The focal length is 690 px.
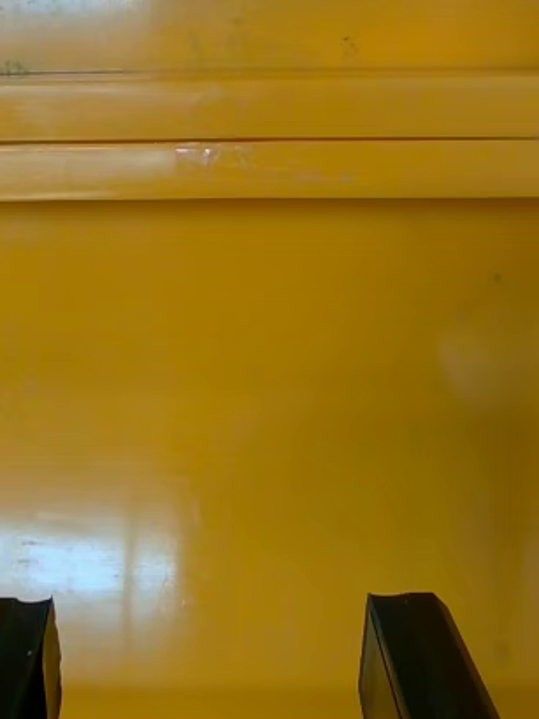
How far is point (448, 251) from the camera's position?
0.256 meters

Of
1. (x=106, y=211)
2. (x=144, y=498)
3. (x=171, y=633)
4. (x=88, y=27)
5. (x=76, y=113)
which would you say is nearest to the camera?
(x=76, y=113)

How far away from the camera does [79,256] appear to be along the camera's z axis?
0.250 metres

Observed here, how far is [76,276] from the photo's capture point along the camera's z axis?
0.829ft

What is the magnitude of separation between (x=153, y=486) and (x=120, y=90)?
16.8 cm

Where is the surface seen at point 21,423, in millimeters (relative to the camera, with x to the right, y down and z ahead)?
(-100, 26, 274)

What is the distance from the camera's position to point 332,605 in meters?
0.311

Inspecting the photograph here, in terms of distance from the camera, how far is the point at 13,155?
17.5cm

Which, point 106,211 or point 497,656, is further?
point 497,656

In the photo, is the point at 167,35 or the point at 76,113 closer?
the point at 76,113

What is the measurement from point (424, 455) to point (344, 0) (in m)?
0.174

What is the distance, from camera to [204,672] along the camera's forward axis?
1.057 ft

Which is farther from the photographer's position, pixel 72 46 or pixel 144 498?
pixel 144 498

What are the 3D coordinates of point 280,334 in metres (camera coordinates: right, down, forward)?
(0.004, -0.010, 0.265)

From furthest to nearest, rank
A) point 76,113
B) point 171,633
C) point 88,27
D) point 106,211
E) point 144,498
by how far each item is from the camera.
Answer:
1. point 171,633
2. point 144,498
3. point 106,211
4. point 88,27
5. point 76,113

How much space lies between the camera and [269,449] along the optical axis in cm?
28.3

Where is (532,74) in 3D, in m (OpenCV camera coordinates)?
(0.089, -0.097, 0.232)

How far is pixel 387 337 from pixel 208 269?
0.073m

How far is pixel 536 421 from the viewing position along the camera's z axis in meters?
0.284

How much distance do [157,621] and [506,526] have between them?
15.5cm

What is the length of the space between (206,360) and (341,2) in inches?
5.38

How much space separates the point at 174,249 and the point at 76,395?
7.1 cm

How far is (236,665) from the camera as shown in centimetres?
32.1
